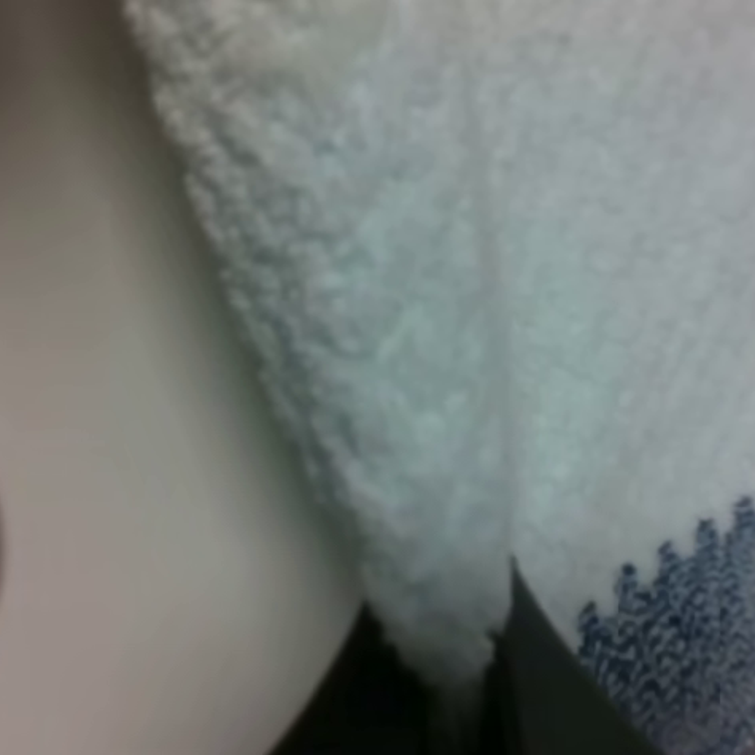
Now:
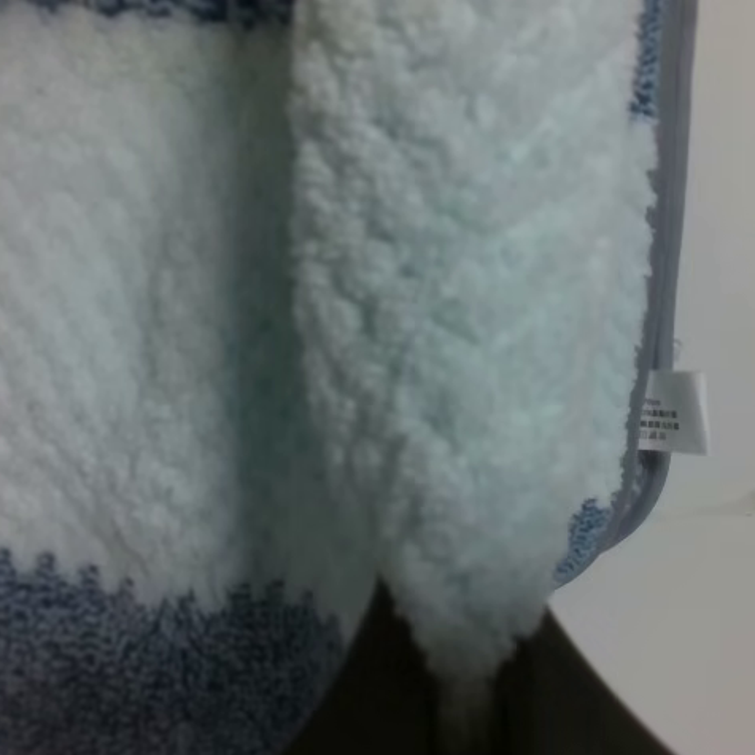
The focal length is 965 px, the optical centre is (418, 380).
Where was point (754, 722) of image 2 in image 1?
out of view
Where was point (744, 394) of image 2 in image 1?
out of view
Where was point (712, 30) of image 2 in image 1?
out of view
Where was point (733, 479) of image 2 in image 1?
out of view
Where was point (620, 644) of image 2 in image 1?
out of view
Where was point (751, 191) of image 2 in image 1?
out of view
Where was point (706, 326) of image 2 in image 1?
out of view
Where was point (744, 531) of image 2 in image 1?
out of view
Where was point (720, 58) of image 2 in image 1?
out of view
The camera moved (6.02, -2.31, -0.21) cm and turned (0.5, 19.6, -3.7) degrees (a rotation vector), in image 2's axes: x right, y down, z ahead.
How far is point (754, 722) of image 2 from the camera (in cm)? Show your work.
Same point in image 1: out of view, so can't triangulate
Depth by eye ≈ 30.5 cm
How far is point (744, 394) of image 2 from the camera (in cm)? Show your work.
Same point in image 1: out of view, so can't triangulate
Depth by eye ≈ 26.7 cm
